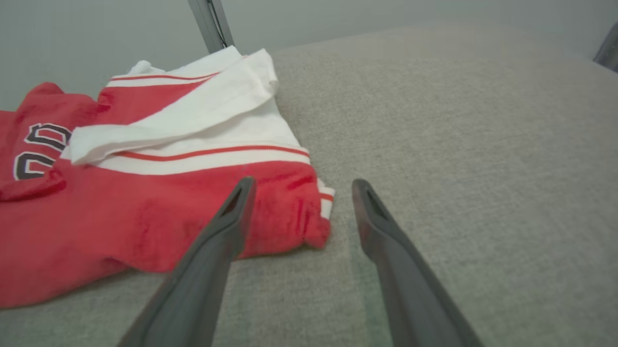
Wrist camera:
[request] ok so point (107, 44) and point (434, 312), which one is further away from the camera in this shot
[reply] In terms of distance to the camera, between point (107, 44) and point (434, 312) the larger belongs to point (107, 44).
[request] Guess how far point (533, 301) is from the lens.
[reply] Relative to the camera, point (533, 301) sits at a depth of 9.0 centimeters.
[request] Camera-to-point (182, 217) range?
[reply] From the viewpoint of this photo, point (182, 217) is 10.4 centimeters away.
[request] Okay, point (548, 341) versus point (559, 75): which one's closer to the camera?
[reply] For point (548, 341) versus point (559, 75), closer to the camera is point (548, 341).
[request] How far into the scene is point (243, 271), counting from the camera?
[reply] Point (243, 271) is at a depth of 10.9 centimeters.
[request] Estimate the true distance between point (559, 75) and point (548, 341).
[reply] Between point (559, 75) and point (548, 341), the distance is 21.0 centimeters.
